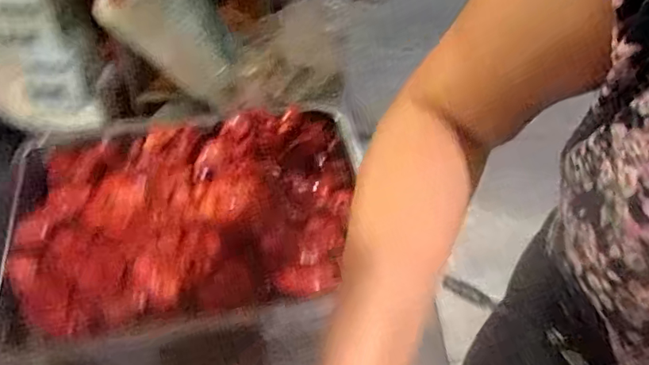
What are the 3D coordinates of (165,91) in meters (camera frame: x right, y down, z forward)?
(-0.574, -0.328, 1.910)

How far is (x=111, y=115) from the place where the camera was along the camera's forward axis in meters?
1.813

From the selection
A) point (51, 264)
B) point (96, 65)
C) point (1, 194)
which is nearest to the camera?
point (51, 264)

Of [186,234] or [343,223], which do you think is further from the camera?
[343,223]

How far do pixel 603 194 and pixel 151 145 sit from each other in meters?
0.472

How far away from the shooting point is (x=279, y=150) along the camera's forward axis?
0.602 metres

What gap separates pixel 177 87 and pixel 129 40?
32.2cm

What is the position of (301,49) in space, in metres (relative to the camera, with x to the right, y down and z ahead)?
(-0.062, -0.360, 1.436)

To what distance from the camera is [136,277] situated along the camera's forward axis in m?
0.496

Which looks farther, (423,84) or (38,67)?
(38,67)

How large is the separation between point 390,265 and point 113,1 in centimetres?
140.2

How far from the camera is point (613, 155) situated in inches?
10.60

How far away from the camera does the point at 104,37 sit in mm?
1564

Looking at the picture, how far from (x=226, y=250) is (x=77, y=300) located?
0.140m

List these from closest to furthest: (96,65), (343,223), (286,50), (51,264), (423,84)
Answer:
(423,84) < (51,264) < (343,223) < (286,50) < (96,65)

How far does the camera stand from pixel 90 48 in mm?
1561

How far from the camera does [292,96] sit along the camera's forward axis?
149.2 centimetres

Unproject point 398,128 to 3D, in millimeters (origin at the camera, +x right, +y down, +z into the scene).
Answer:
(52, -38, 375)

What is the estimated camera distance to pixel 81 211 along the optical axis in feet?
1.668

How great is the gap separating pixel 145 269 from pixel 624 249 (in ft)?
1.302

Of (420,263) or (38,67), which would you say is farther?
(38,67)

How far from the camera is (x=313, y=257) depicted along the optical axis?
0.538m

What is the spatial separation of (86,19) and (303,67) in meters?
0.616
